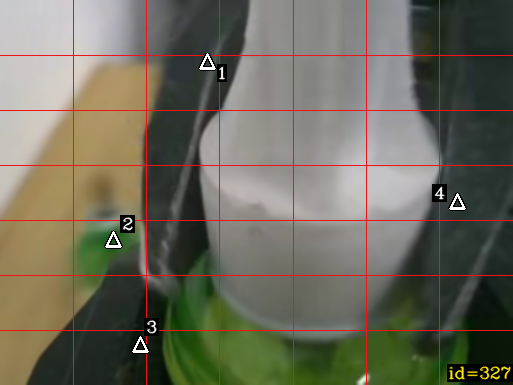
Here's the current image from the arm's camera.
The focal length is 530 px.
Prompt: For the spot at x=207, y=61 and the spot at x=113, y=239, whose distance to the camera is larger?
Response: spot at x=113, y=239

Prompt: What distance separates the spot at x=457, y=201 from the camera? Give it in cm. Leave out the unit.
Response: 6.5

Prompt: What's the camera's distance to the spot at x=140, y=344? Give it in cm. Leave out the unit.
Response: 6.2

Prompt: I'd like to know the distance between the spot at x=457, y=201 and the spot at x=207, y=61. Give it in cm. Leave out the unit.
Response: 3.6

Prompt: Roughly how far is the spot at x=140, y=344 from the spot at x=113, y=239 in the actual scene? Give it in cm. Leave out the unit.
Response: 25.1

